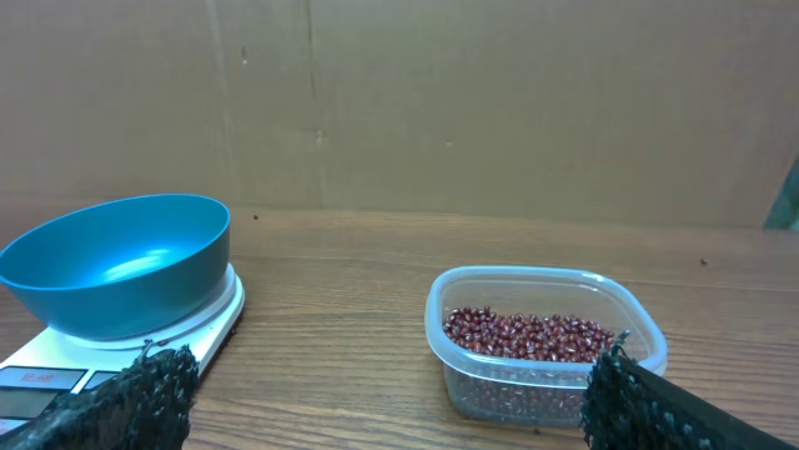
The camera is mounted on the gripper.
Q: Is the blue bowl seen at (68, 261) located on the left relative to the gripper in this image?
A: Yes
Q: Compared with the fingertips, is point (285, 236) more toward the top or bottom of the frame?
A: Top
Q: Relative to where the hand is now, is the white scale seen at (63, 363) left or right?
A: Left
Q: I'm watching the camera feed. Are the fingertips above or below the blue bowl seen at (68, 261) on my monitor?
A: Below
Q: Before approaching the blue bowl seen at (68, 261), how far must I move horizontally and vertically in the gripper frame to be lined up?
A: Left 0.298 meters, down 0.112 meters
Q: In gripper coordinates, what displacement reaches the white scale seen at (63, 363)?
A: Left 0.261 meters, down 0.158 meters, forward 0.166 meters
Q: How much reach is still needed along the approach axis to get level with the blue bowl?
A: 0.242 meters
